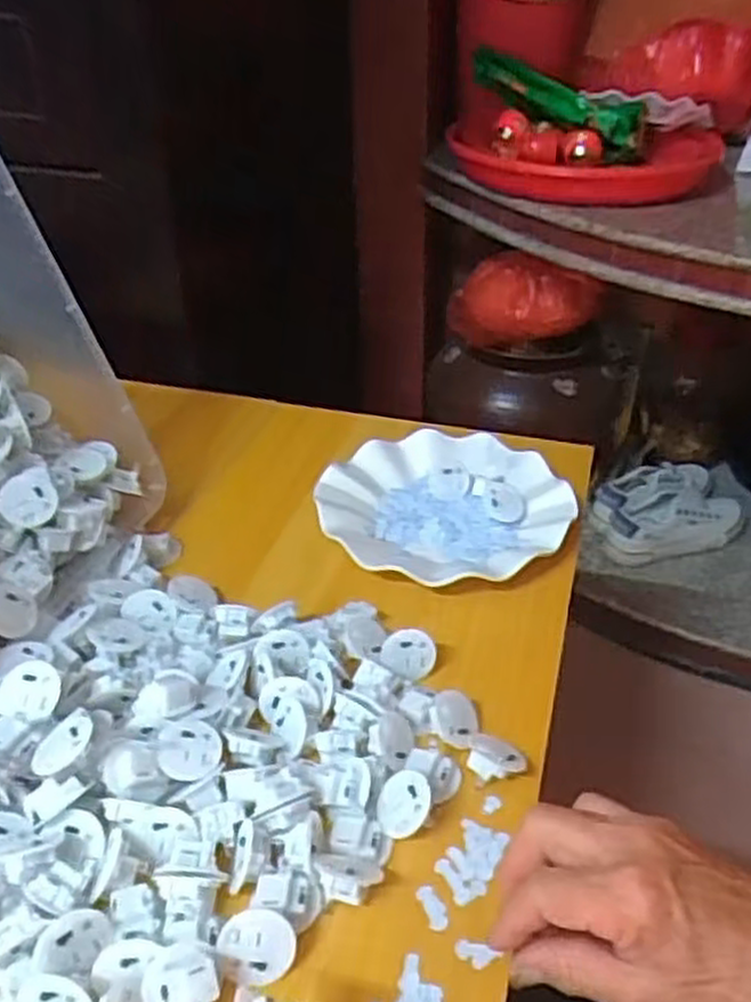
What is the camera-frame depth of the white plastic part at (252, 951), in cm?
37.7
